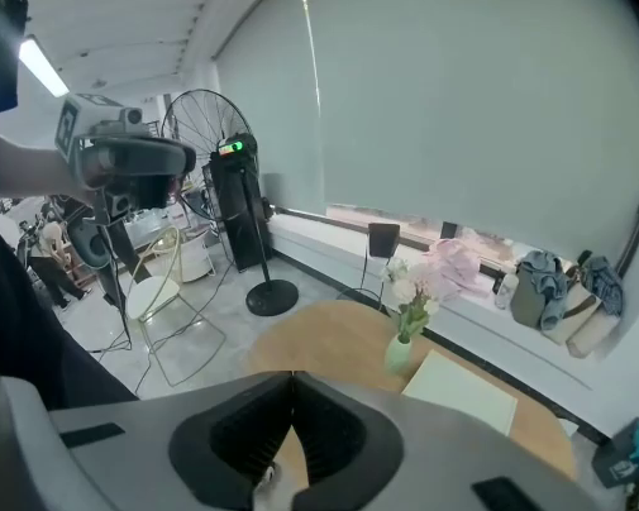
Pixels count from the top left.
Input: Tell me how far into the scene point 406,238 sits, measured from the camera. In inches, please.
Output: 47.9 in.
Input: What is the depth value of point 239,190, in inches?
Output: 59.8 in.
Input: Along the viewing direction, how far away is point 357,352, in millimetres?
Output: 510 mm.
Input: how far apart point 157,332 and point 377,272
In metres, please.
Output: 1.669 m.
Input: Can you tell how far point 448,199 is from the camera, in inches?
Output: 35.8 in.
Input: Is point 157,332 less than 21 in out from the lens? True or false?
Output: False.
